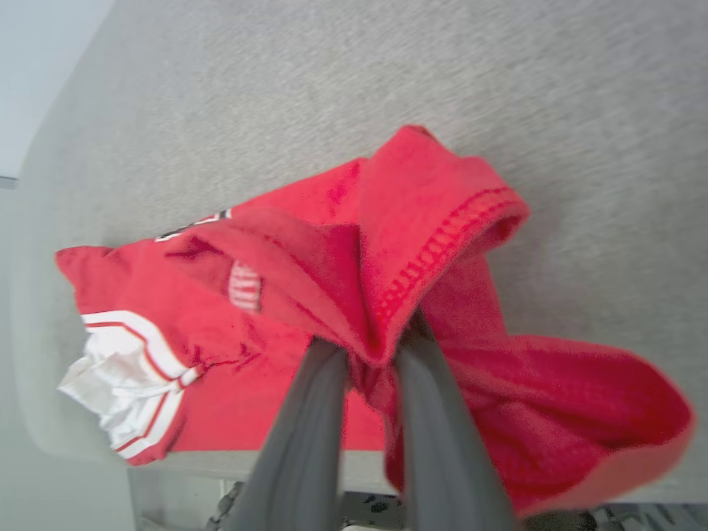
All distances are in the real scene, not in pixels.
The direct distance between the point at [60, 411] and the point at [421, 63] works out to 58.2 centimetres.
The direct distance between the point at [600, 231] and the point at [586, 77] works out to 5.6 centimetres.
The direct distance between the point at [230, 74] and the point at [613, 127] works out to 23.0 centimetres.
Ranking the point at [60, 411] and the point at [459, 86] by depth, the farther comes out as the point at [60, 411].
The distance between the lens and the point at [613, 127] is 12.1 centimetres.
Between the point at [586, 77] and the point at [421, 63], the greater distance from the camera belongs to the point at [421, 63].
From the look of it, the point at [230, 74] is 24.6 centimetres from the camera.
